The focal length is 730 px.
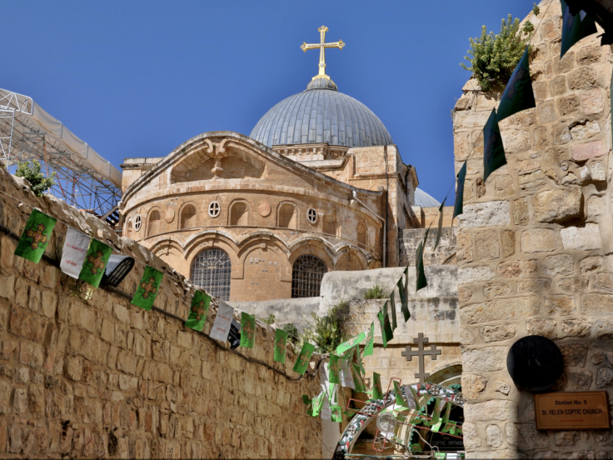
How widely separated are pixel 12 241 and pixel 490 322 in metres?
3.60

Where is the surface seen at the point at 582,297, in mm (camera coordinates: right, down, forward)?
(2081, 505, 5512)

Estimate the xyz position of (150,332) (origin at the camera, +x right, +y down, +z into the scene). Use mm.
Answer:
(-1458, 952, 6841)

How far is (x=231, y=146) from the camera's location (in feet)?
75.5

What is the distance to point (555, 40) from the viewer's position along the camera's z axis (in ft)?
20.4

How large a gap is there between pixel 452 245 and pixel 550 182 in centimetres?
1857

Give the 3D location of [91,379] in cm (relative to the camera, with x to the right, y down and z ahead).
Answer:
(-169, 117, 575)

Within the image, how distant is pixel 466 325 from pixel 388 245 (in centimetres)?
1903

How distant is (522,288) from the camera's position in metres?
5.74

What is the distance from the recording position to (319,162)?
27873 mm

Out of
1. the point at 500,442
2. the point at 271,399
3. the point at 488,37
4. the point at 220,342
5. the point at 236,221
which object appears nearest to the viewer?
the point at 500,442

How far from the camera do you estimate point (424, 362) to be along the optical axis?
13.4 metres

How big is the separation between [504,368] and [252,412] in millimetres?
4452

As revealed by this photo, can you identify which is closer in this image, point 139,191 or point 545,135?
point 545,135

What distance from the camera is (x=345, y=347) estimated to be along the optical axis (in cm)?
1112

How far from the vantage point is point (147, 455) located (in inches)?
258

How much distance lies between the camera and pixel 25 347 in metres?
4.96

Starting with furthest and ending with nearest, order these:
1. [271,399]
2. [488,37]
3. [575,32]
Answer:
[271,399] → [488,37] → [575,32]

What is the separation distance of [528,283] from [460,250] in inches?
24.7

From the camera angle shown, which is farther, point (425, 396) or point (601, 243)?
point (425, 396)

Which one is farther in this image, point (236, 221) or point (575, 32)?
point (236, 221)

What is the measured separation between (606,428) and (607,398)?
21cm

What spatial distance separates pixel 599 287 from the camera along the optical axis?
5493 millimetres
